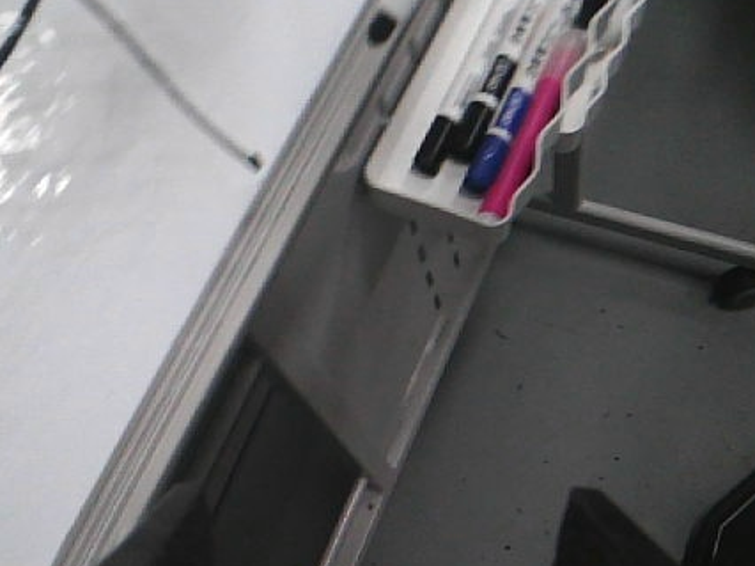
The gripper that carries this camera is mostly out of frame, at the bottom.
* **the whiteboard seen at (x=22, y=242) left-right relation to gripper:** left
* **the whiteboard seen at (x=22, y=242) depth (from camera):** 26.0 cm
